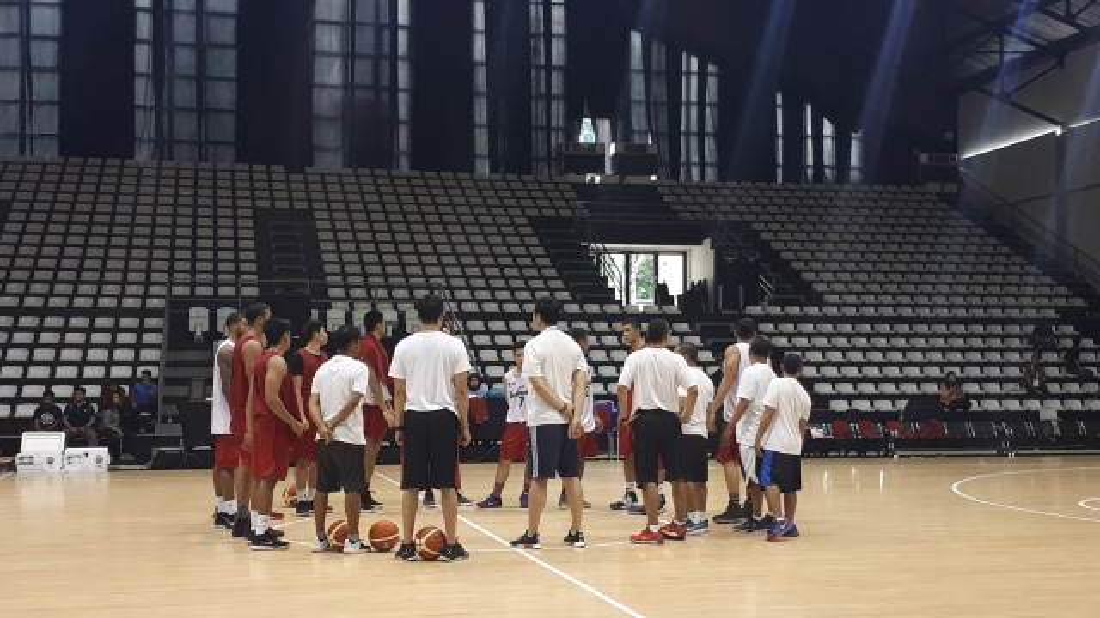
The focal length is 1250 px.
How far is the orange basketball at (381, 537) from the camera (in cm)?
863.3
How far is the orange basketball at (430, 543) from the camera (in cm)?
815.6
